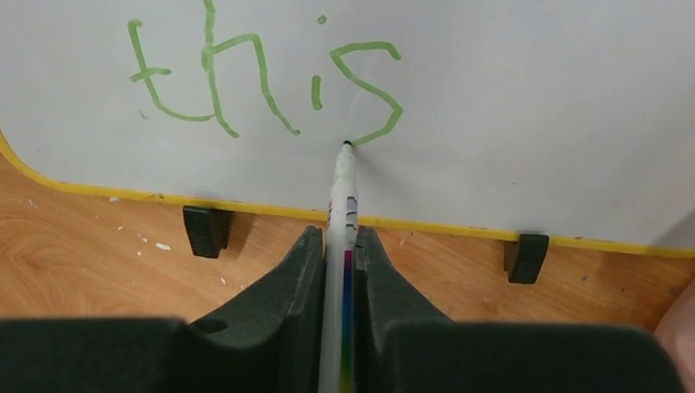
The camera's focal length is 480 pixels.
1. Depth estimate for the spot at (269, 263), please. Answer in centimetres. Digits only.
25.6
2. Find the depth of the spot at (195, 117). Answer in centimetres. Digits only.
19.9
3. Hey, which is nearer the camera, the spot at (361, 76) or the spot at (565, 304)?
spot at (361, 76)
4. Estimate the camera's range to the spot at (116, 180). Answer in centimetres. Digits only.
23.3
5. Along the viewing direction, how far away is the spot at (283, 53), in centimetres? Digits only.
17.3
